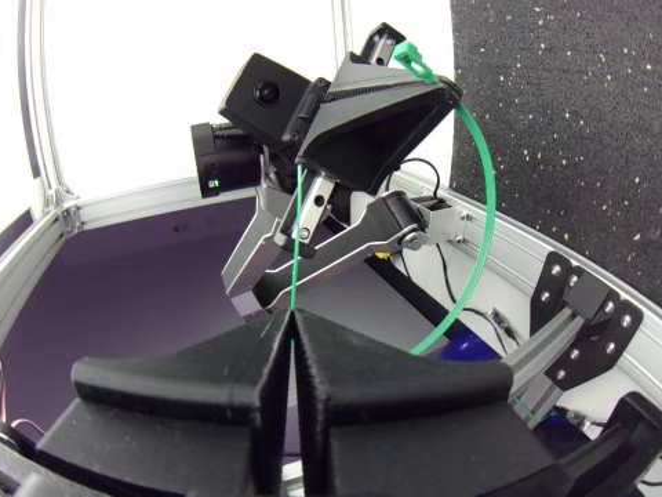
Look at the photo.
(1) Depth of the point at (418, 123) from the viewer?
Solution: 12.1 cm
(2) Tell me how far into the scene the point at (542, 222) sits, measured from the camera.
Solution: 35.0 cm
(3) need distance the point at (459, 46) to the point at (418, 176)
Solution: 26.2 cm
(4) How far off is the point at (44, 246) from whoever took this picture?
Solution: 43.0 cm
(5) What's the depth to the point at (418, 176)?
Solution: 57.8 cm
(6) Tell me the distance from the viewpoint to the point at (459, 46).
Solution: 38.0 cm
